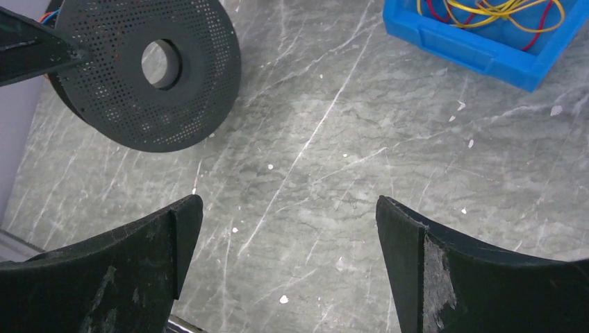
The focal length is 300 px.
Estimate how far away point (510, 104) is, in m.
0.289
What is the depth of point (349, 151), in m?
0.348
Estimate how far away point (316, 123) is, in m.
0.371
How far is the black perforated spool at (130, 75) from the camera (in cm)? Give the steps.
Physical span ≈ 19.6 cm
Edge pixels: (50, 75), (239, 75)
Span in the image = 239 - 50 = 189 px
Distance from the camera = focal length * physical span / span in the image = 300 * 19.6 / 189 = 31.1 cm
